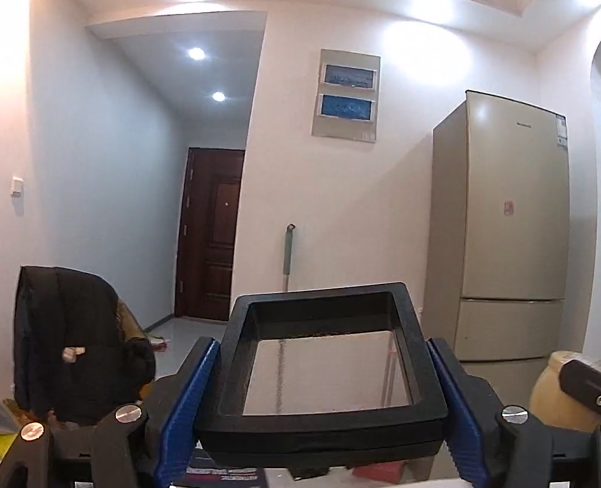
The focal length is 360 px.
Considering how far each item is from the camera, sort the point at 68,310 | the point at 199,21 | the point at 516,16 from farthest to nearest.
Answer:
1. the point at 199,21
2. the point at 516,16
3. the point at 68,310

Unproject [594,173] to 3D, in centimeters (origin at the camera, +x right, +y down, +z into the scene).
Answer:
(143.4, -35.5, 130.6)

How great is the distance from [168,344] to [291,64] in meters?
2.735

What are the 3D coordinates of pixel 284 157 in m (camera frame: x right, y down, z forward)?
(-0.083, -0.425, 1.740)

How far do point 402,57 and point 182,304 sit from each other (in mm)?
3760

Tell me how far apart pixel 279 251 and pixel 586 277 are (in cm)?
153.8

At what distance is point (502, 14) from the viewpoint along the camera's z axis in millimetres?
1464

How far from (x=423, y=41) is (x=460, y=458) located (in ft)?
7.074

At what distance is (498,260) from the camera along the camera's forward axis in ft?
4.019

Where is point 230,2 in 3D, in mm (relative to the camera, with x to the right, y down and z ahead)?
(-430, -1414, 1742)

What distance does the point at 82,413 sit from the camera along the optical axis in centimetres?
114.9

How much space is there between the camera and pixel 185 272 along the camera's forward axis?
434.3cm

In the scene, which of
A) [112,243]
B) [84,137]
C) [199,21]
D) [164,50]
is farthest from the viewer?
[112,243]

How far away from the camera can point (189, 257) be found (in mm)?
4346

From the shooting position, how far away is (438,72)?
5.683ft

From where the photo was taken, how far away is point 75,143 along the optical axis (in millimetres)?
2024

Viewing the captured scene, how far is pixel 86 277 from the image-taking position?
1.296 metres

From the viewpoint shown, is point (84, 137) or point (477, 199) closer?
point (477, 199)

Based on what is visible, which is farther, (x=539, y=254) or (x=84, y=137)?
(x=84, y=137)

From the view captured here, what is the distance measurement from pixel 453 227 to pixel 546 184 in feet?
1.485

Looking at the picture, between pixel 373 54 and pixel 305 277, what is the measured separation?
1.247 meters

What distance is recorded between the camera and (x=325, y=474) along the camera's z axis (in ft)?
4.798
